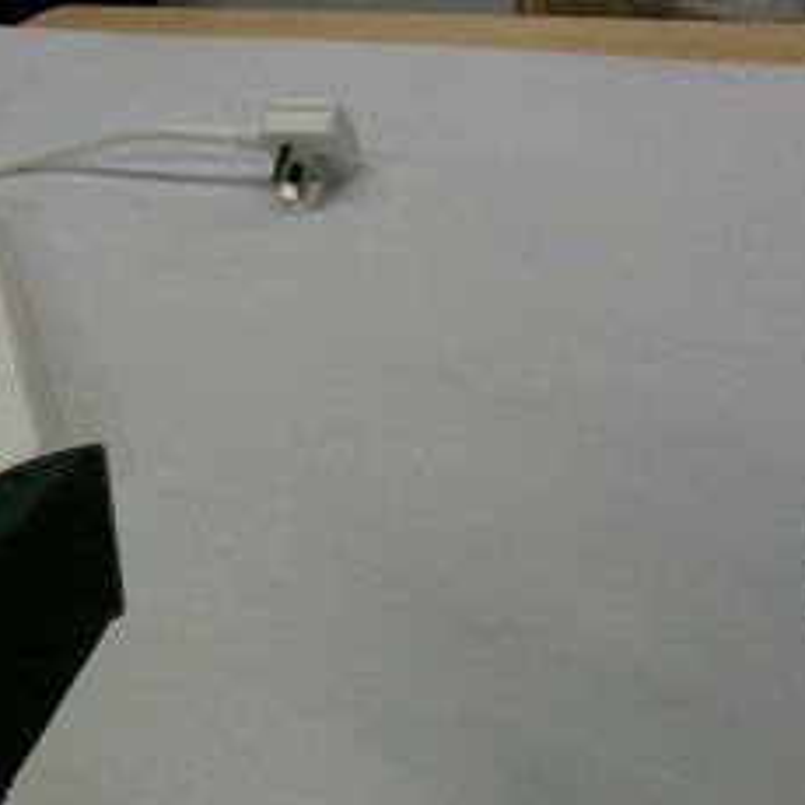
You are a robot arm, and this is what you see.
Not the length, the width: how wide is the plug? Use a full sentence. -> From the image, the width of the plug is estimated at 3.9 centimeters.
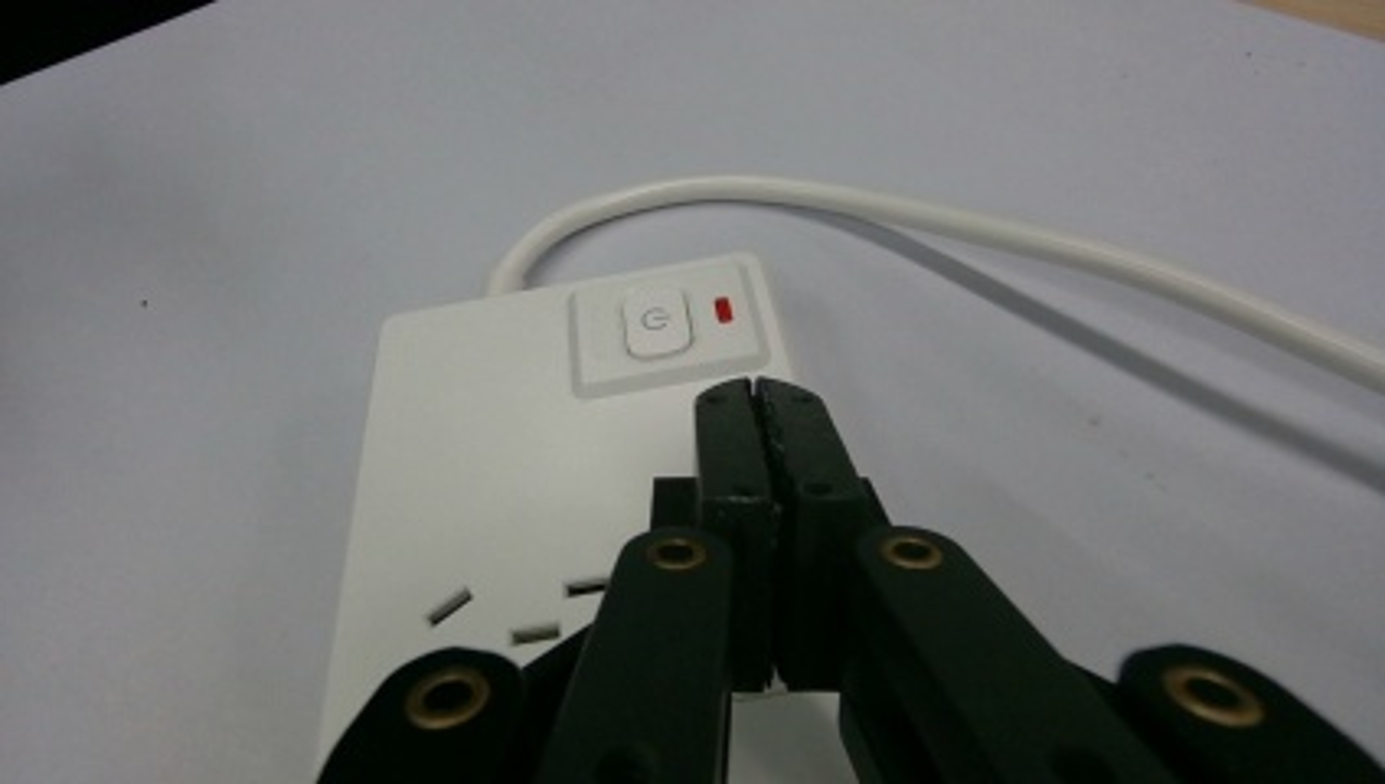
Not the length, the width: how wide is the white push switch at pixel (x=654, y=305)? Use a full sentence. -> From the image, the width of the white push switch at pixel (x=654, y=305) is estimated at 1.2 centimeters.
